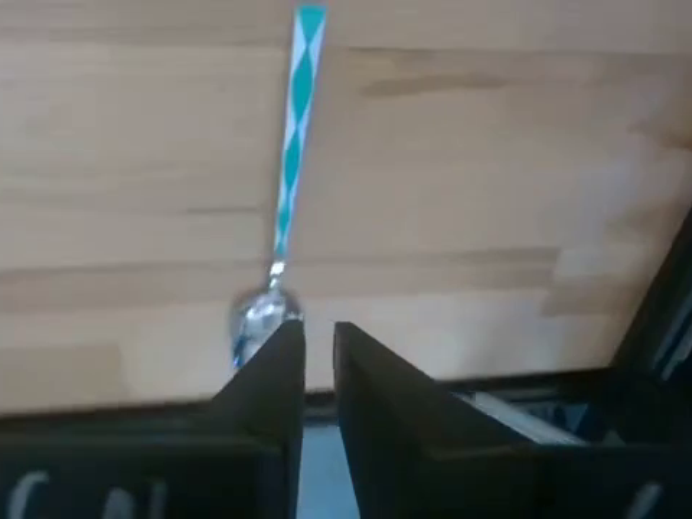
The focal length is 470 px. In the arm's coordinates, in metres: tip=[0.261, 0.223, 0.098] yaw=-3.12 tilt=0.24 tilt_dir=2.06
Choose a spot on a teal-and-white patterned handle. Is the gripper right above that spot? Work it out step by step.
Teal-and-white patterned handle: pixel (297, 92)
Where the gripper would land: (274, 161)
Error right in the picture ≈ 0.010 m
Error up in the picture ≈ 0.028 m
Picture right, in the arm's axes = (cos(yaw), sin(yaw)) = (cos(-3.12), sin(-3.12)) = (-1.000, -0.022)
Picture up, in the arm's axes = (-sin(yaw), cos(yaw)) = (0.022, -1.000)
Move = error right × picture right + error up × picture up = 0.010 × (-1.000, -0.022) + 0.028 × (0.022, -1.000) = (-0.009, -0.028) m
Goal = tip + move = (0.261, 0.223) + (-0.009, -0.028) = (0.252, 0.195) m
Length of the move = √((-0.009)² + (-0.028)²) = 0.029 m
Lined up (within 0.02 m)? 0.029 ≥ 0.02, so no
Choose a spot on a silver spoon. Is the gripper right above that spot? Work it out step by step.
Silver spoon: pixel (268, 307)
Where the gripper would land: (274, 161)
Error right in the picture ≈ -0.003 m
Error up in the picture ≈ -0.077 m
Picture right, in the arm's axes = (cos(yaw), sin(yaw)) = (cos(-3.12), sin(-3.12)) = (-1.000, -0.022)
Picture up, in the arm's axes = (-sin(yaw), cos(yaw)) = (0.022, -1.000)
Move = error right × picture right + error up × picture up = -0.003 × (-1.000, -0.022) + (-0.077) × (0.022, -1.000) = (0.001, 0.077) m
Goal = tip + move = (0.261, 0.223) + (0.001, 0.077) = (0.262, 0.300) m
Length of the move = √(0.001² + 0.077²) = 0.077 m
Lined up (within 0.02 m)? 0.077 ≥ 0.02, so no
